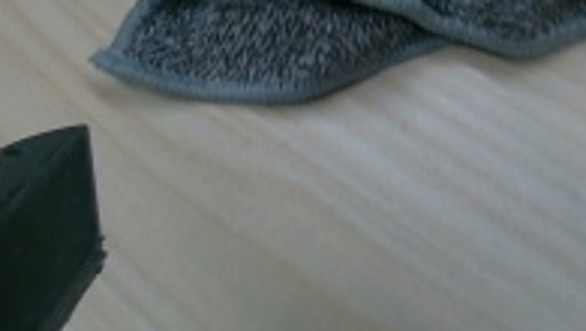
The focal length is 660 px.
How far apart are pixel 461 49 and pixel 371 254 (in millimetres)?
62

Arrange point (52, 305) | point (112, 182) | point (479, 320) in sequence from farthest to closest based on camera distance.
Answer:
point (112, 182)
point (479, 320)
point (52, 305)

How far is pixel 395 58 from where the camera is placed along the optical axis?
172 millimetres

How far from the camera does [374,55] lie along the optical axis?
0.556 ft

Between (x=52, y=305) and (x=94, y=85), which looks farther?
(x=94, y=85)

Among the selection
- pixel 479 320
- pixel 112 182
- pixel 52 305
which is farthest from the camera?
pixel 112 182

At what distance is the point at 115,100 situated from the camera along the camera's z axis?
0.178 m

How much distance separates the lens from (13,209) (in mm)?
72

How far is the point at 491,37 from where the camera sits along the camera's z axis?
167mm

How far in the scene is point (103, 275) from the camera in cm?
16.0

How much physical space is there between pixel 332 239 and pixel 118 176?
0.187ft

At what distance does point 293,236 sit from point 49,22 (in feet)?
0.321

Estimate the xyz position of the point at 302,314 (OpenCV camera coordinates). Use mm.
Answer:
(2, 33, 151)

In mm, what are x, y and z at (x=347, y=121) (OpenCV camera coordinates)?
(14, -11, 169)

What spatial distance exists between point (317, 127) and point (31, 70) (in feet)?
0.271

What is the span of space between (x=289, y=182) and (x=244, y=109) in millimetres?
24

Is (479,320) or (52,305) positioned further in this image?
(479,320)

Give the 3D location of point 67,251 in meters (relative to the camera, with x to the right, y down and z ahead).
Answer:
(-0.028, 0.010, 0.084)

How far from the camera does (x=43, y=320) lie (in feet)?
0.262

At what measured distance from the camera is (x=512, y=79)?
16.9 cm

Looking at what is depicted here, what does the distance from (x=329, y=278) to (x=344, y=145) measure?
3.4 cm

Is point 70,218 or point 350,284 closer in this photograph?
point 70,218

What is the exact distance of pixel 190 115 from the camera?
0.174 meters
